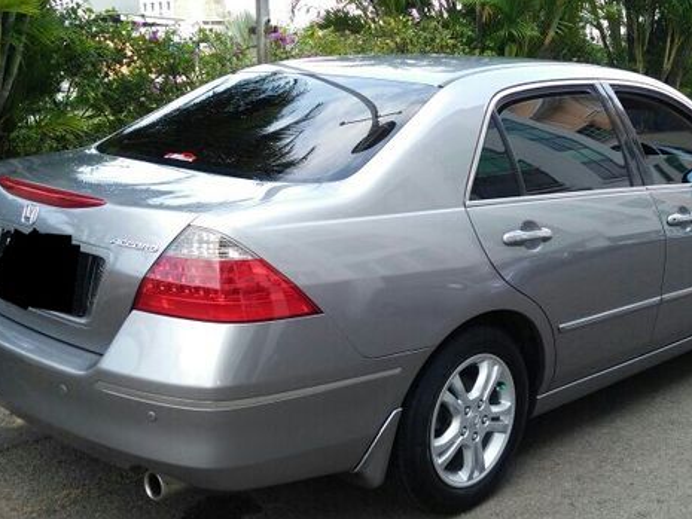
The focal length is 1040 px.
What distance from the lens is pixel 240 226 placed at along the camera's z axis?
2954 mm

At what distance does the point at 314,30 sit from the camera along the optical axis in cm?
1044

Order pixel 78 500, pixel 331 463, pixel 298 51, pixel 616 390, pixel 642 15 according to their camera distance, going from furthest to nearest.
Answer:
pixel 642 15
pixel 298 51
pixel 616 390
pixel 78 500
pixel 331 463

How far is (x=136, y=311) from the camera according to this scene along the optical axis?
118 inches

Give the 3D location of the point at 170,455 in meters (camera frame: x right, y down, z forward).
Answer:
(-0.49, 0.55, 2.92)

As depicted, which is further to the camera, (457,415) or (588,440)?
(588,440)

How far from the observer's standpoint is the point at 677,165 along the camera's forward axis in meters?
4.65

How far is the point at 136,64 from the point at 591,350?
15.6 feet

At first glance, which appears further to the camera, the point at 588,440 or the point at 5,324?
the point at 588,440

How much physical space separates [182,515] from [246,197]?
48.0 inches

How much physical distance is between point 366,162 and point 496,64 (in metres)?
1.05

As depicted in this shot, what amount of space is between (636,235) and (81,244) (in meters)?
2.21

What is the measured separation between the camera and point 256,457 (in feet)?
9.72

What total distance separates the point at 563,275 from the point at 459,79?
81 centimetres

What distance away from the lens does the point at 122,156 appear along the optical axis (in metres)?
3.86

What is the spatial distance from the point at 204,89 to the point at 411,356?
1.78 meters

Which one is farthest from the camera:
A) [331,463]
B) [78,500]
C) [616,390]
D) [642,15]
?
[642,15]

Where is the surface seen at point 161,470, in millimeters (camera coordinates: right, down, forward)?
(-528, 606, 2985)

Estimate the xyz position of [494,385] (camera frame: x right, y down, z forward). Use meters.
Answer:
(0.53, 0.45, 3.68)

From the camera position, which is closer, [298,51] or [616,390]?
[616,390]

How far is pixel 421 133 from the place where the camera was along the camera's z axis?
3517 mm

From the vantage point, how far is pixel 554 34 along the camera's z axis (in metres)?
11.2

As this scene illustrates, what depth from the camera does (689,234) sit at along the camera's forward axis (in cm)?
450
